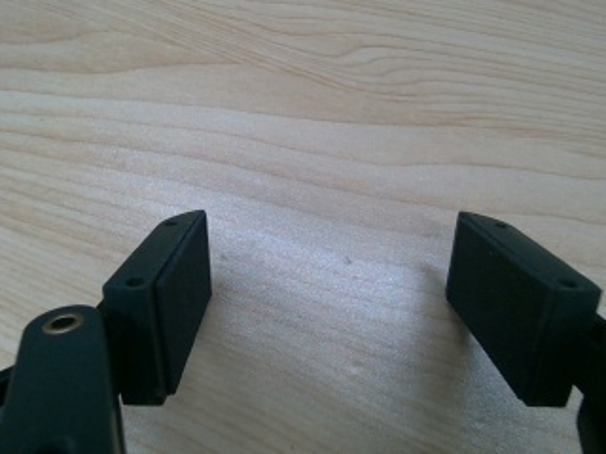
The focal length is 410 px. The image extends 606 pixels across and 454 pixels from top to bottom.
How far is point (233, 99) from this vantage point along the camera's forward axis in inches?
5.52

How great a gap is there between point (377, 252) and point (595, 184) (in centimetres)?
7.4

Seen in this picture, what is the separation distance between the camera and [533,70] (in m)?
0.15

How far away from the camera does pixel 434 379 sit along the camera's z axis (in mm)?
99

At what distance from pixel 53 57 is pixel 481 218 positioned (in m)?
0.15

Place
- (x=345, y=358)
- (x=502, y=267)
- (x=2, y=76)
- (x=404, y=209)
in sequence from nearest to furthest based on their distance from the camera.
(x=502, y=267) → (x=345, y=358) → (x=404, y=209) → (x=2, y=76)

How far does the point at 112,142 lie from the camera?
130mm

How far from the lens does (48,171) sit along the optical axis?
0.12 metres

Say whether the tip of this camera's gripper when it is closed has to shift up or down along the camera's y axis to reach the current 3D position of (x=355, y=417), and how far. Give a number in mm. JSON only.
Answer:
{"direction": "down", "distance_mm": 37}

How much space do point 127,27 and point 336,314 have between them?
0.14 metres

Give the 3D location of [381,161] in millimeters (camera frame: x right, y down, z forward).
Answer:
(25, -21, 130)

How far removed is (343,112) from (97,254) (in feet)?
0.29

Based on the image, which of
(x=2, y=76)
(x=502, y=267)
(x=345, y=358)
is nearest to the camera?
(x=502, y=267)

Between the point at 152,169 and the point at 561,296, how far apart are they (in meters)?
0.11

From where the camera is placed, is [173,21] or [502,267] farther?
[173,21]

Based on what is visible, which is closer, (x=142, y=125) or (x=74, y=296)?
(x=74, y=296)

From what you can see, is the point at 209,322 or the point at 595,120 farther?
the point at 595,120

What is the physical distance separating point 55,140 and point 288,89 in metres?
0.08

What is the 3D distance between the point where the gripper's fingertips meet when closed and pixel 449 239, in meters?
0.04

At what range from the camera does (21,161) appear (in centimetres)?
12.6

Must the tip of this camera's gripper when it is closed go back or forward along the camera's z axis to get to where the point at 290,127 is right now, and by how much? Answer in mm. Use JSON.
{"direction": "forward", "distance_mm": 22}

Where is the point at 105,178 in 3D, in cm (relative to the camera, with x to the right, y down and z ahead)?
(-6.0, -1.5, 12.4)

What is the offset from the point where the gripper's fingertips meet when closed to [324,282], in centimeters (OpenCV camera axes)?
(-0.1, 0.8, -0.2)

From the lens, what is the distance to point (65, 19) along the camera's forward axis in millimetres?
158

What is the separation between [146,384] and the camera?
6.8 cm

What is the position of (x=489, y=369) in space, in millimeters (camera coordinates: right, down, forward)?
(45, 35, 101)

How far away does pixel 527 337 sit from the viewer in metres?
0.07
